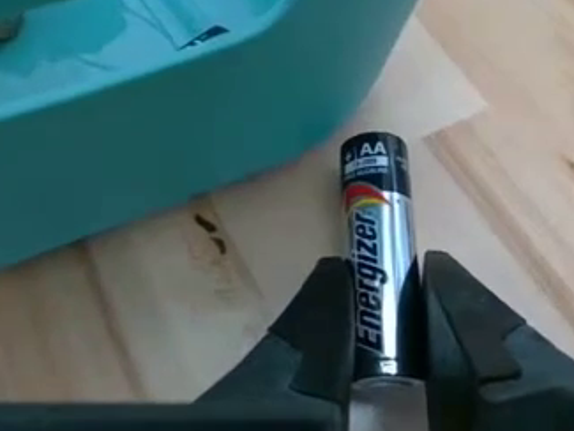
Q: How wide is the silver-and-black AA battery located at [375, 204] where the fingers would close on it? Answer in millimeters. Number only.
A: 12
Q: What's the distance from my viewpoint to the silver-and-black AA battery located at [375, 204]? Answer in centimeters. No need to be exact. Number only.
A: 11
